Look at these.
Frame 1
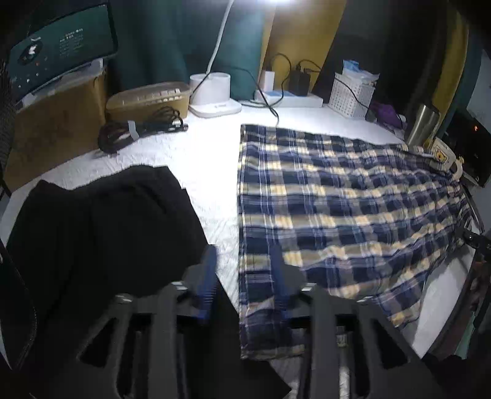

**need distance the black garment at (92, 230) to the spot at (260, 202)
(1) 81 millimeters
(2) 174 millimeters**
(2)

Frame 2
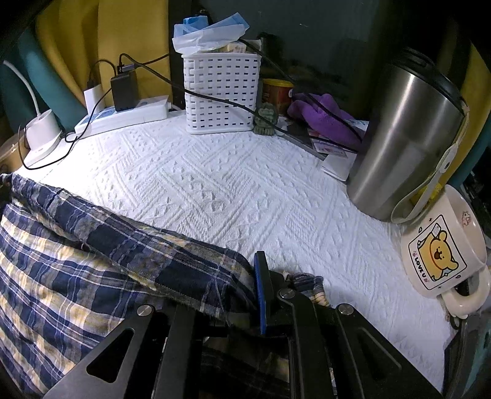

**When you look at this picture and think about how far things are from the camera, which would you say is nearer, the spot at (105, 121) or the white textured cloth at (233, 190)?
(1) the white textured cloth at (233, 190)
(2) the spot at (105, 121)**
(1)

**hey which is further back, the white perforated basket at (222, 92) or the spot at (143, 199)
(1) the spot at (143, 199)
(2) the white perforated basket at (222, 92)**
(2)

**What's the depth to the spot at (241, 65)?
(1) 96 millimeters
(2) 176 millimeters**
(2)

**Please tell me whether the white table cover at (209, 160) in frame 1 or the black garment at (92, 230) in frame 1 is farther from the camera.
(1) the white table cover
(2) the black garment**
(1)

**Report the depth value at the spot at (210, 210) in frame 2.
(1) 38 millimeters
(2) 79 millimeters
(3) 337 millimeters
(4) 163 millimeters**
(4)

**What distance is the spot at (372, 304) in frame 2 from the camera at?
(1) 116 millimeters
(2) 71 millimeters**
(1)

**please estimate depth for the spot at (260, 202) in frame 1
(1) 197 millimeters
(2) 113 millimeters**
(1)

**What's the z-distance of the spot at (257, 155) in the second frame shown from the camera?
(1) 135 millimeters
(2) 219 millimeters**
(2)

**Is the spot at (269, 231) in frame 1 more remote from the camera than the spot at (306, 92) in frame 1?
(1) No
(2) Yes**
(1)

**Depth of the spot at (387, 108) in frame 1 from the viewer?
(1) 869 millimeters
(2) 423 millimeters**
(2)

